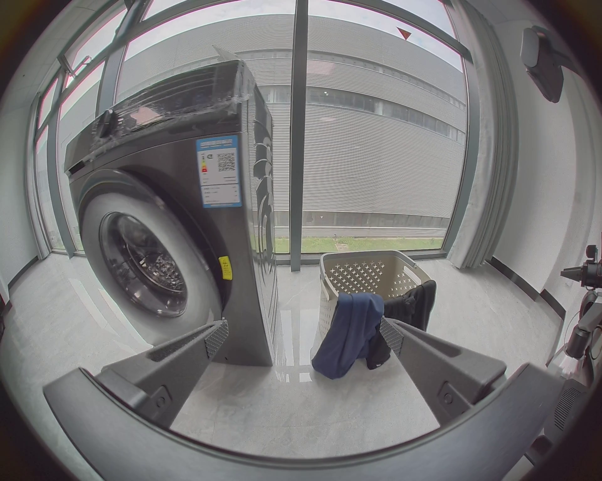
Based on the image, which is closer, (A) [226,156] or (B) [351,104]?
(A) [226,156]

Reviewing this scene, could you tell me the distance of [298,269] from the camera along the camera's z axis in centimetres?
108.7

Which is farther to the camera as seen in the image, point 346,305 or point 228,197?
point 346,305

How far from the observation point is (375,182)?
102.1 centimetres

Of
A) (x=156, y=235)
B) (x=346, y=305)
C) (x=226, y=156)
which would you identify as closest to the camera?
(x=226, y=156)

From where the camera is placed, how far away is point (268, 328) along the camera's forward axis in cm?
45.7

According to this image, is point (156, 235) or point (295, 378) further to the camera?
point (295, 378)

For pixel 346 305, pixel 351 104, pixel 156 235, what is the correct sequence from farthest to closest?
pixel 351 104, pixel 346 305, pixel 156 235

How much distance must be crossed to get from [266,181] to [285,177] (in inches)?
20.53

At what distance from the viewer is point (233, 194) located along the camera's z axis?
0.238 meters

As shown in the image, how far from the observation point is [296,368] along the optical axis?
51.8 centimetres

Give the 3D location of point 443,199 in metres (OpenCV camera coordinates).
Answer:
(1.234, -0.350, 1.107)

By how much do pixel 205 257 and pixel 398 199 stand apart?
126.1cm

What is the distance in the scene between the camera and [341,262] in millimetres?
637

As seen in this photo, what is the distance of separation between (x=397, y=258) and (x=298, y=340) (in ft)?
1.822

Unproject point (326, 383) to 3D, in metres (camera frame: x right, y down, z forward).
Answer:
(0.092, 0.513, 0.463)

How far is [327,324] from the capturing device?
53.8 cm

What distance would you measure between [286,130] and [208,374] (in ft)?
3.875

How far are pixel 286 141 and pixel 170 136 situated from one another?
741mm

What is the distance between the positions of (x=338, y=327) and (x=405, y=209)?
112.3cm

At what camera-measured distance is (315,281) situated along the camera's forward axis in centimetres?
100.9

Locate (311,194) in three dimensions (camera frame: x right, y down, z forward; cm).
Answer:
(6.8, -29.8, 103.3)

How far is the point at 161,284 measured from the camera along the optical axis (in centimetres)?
40.7
